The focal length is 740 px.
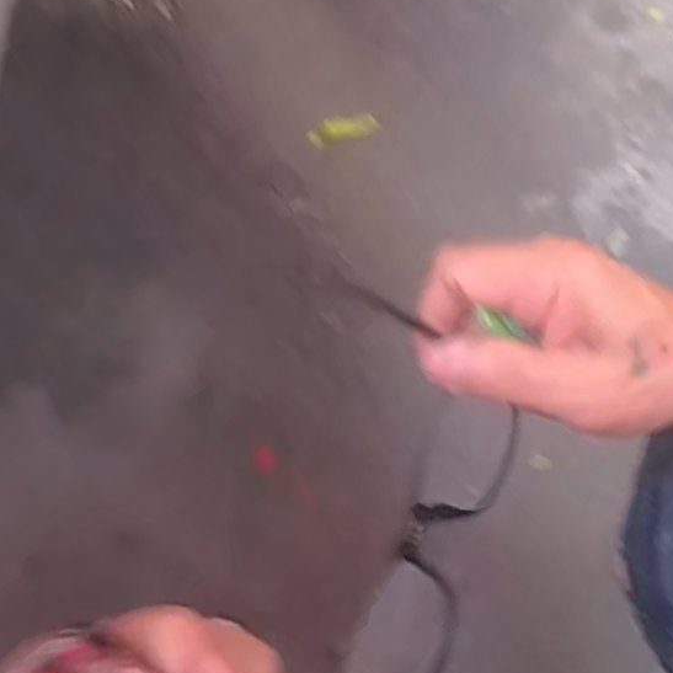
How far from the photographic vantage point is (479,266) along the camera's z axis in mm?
274

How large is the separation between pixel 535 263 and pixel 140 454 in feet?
1.947

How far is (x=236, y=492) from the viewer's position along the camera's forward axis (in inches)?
30.17

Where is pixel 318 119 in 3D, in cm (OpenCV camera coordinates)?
(-2.3, -27.4, 91.3)

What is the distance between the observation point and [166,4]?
0.982m

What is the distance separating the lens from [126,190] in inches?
37.02

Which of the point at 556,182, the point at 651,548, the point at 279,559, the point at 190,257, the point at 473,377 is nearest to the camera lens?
the point at 473,377

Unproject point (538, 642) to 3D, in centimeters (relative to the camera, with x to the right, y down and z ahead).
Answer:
(18.0, 26.5, 68.0)

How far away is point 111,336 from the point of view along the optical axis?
86.6 centimetres

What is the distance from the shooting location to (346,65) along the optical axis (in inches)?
36.90

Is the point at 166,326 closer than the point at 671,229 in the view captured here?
No

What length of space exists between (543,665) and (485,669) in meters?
0.051

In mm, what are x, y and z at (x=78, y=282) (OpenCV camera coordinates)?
(-279, -64, 844)

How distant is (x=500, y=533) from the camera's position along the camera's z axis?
693 millimetres

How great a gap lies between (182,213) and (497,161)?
0.394 m

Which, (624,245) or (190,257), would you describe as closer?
(624,245)

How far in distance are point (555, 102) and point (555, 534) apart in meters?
0.517

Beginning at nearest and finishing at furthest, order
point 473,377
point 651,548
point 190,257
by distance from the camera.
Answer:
point 473,377 < point 651,548 < point 190,257

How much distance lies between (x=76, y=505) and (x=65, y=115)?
0.478m

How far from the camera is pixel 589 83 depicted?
0.885 metres

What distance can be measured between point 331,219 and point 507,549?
0.405 meters

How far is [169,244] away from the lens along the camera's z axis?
928 millimetres

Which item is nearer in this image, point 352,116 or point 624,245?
point 624,245
